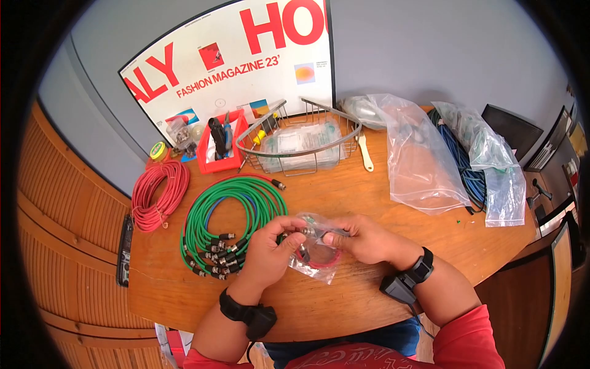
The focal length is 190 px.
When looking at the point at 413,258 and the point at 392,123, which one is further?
the point at 392,123

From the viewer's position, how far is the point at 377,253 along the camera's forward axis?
0.860ft

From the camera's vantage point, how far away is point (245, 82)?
0.416m

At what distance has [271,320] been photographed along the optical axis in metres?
0.241

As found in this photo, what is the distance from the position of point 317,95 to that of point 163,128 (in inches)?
20.16

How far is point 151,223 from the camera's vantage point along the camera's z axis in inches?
15.63

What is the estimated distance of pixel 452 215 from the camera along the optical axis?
1.128 feet

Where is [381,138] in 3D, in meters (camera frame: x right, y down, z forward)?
(0.213, -0.165, 0.467)

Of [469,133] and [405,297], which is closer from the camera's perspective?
[405,297]

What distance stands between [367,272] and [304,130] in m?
0.378

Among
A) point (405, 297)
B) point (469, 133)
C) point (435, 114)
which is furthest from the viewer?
point (435, 114)

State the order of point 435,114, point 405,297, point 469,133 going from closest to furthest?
point 405,297, point 469,133, point 435,114

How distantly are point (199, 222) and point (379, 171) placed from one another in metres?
0.455

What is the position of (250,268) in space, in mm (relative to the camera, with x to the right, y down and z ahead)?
(-82, 106, 268)

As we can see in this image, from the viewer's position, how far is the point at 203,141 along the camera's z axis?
454 millimetres

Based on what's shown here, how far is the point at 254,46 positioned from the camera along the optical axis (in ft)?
1.076

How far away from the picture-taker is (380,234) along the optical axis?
0.270 meters

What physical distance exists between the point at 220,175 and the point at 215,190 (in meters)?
0.072

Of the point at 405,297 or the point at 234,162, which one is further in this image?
the point at 234,162

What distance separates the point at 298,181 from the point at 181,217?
0.338 meters

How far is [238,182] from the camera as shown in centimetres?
44.7

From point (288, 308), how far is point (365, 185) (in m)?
0.306

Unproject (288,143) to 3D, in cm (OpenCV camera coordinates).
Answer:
(-3.7, -13.9, 46.1)
